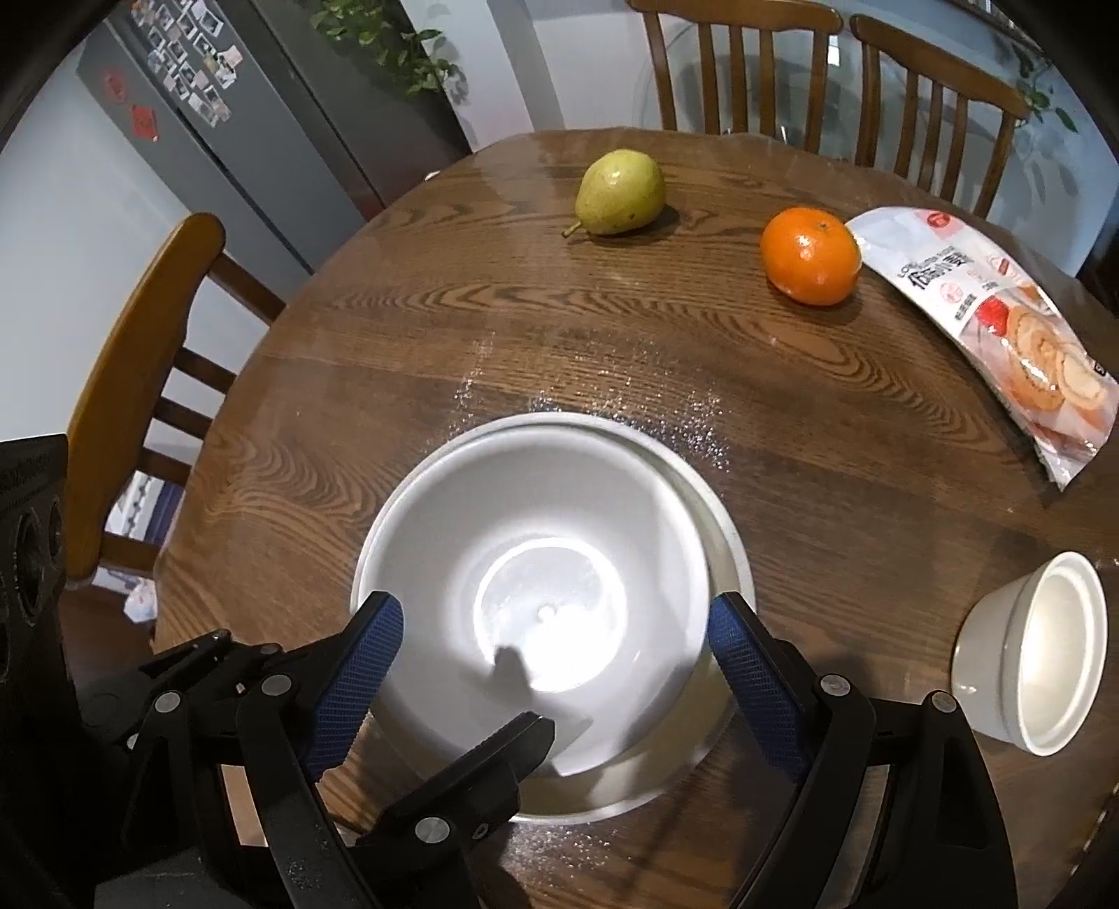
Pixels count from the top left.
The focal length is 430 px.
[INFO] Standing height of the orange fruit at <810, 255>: 4.9 cm
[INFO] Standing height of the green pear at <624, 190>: 5.3 cm
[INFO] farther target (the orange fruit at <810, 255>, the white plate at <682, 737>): The orange fruit
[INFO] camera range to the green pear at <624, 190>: 21.6 cm
